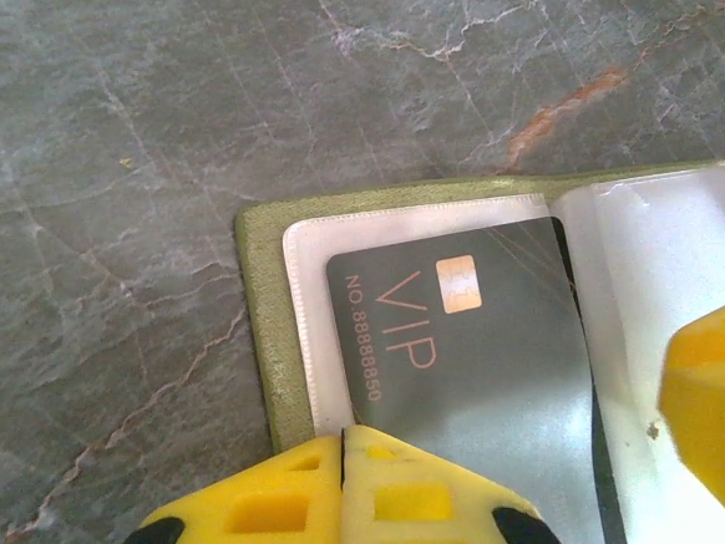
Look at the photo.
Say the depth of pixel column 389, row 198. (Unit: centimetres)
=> 11 centimetres
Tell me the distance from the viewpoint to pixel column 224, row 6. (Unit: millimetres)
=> 99 millimetres
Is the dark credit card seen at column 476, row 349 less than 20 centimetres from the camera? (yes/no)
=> yes
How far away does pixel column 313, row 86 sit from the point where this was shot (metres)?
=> 0.11 metres
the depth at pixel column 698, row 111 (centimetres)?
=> 16 centimetres
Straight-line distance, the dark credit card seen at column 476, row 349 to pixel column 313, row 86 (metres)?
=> 0.07 metres
